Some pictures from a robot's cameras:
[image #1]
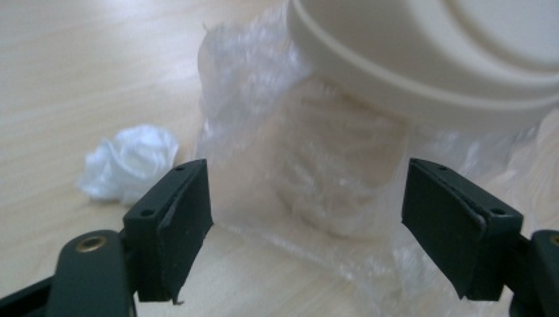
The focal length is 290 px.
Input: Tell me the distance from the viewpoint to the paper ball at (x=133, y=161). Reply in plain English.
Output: The paper ball at (x=133, y=161) has a depth from the camera of 19.4 cm.
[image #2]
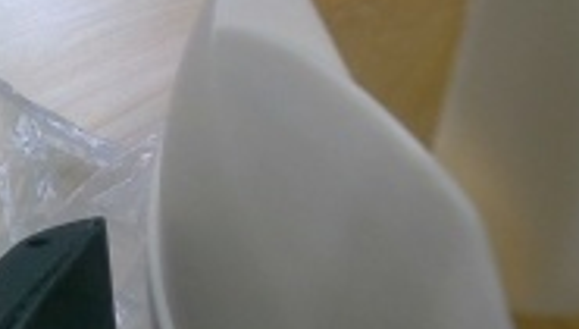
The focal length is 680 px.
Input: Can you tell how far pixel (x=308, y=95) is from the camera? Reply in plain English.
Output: From where the picture was taken, pixel (x=308, y=95) is about 6.6 cm away.
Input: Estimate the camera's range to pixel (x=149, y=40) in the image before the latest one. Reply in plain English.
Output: From where the picture was taken, pixel (x=149, y=40) in the image before the latest one is about 32.1 cm away.
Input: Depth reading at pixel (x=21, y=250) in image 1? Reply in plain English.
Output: The z-distance from the camera to pixel (x=21, y=250) in image 1 is 17.3 cm.
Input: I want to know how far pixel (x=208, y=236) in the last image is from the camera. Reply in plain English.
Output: The z-distance from the camera to pixel (x=208, y=236) in the last image is 7.7 cm.
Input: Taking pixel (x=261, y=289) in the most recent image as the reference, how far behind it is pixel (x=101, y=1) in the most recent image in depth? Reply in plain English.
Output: Compared with pixel (x=261, y=289) in the most recent image, pixel (x=101, y=1) in the most recent image is farther from the lens by 26.1 cm.
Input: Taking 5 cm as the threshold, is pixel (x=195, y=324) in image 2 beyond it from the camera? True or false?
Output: True
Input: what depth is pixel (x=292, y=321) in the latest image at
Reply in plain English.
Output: Relative to the camera, pixel (x=292, y=321) in the latest image sits at a depth of 6.7 cm.
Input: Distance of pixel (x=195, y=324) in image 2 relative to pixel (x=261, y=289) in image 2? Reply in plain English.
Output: As the crow flies, pixel (x=261, y=289) in image 2 to pixel (x=195, y=324) in image 2 is 1.7 cm.
